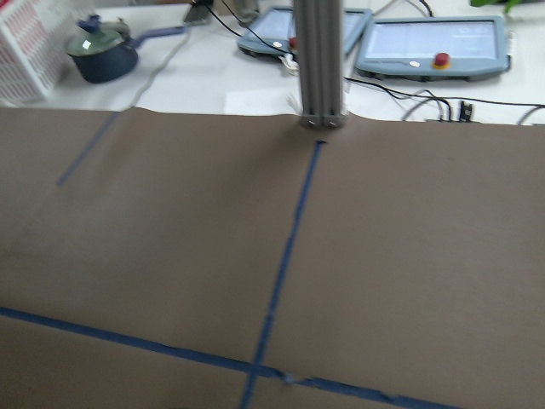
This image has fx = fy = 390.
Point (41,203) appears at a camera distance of 24.1 in.
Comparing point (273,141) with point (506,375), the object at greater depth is point (273,141).
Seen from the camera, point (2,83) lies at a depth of 38.0 in.
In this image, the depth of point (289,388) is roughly 15.1 in.
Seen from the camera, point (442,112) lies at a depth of 26.4 in.
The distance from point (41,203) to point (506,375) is 25.5 in.
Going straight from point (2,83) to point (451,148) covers 40.6 in.
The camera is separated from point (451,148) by 21.8 in.
